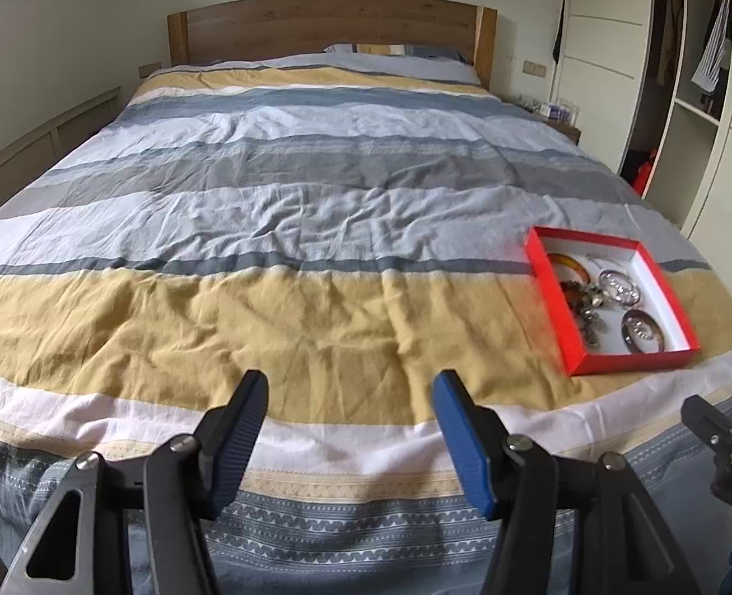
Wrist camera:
does point column 395, row 4 sit closer to the lens than point column 494, row 264 does No
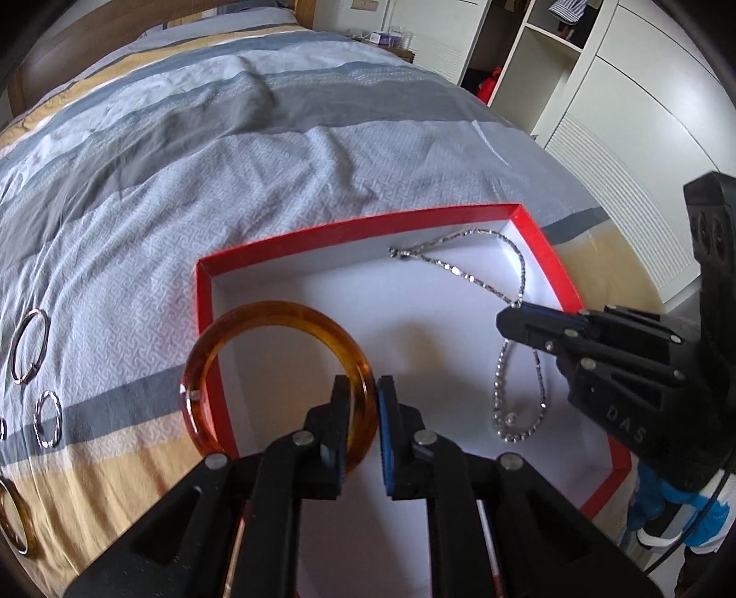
does point column 224, row 383 sit closer to the lens than point column 451, row 91 does Yes
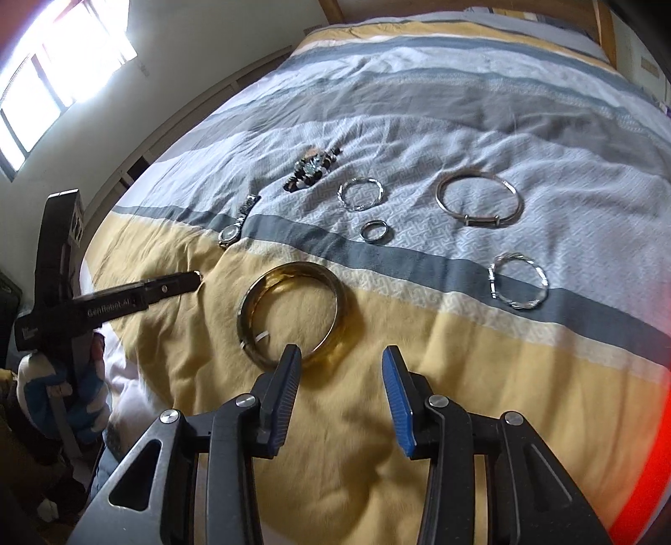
does point column 490, row 340 sit closer to the lens than point column 174, row 245 does Yes
